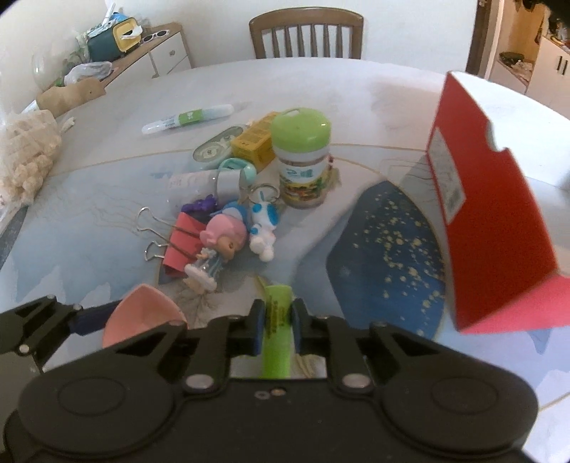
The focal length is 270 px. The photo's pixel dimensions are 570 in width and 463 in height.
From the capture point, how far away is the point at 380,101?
326mm

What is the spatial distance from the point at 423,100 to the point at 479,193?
27.3 cm

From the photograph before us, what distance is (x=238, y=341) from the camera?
0.09m

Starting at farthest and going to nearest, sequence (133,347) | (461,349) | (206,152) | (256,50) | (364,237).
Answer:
1. (256,50)
2. (206,152)
3. (364,237)
4. (461,349)
5. (133,347)

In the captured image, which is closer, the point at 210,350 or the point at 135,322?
the point at 210,350

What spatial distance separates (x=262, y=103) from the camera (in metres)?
0.34

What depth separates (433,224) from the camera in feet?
0.70

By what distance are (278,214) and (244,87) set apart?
27.9 cm

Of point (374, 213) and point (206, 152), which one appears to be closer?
point (374, 213)

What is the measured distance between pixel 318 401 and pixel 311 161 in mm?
170

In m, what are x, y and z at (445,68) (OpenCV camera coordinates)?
(0.770, -0.810, 0.846)

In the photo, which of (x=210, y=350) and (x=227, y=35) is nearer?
(x=210, y=350)

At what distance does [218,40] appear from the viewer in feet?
2.92

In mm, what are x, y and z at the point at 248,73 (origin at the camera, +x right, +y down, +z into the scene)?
(-56, -312, 414)

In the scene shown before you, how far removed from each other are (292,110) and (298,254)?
0.377 feet

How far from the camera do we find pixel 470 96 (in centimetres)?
14.4

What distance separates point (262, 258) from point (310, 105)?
0.24 metres

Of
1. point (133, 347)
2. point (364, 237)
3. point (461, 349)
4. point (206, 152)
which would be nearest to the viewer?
point (133, 347)

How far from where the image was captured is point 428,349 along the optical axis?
68mm

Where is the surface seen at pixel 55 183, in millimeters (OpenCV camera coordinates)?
(-393, -105, 333)

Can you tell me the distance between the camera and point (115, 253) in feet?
0.77

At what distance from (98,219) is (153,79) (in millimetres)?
428

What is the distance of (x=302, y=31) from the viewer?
32.71 inches
